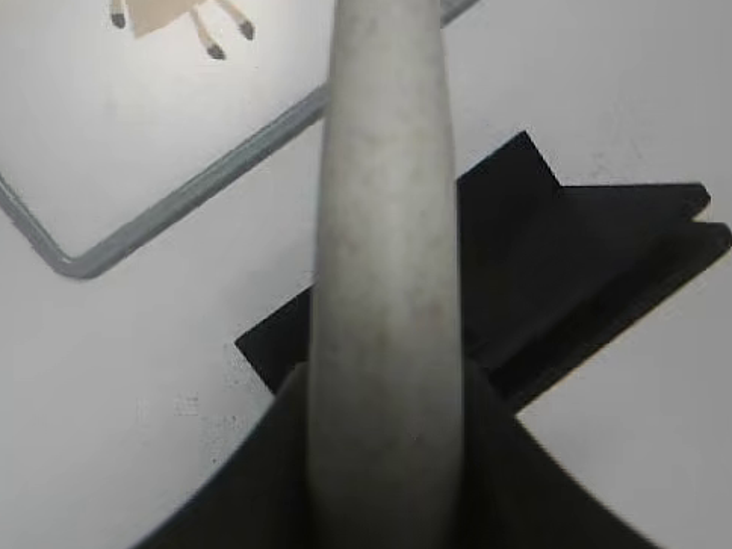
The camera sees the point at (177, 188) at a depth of 31 cm.
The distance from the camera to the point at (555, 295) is 22 cm.
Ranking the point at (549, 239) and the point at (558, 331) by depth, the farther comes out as the point at (549, 239).
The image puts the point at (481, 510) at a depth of 8 cm.
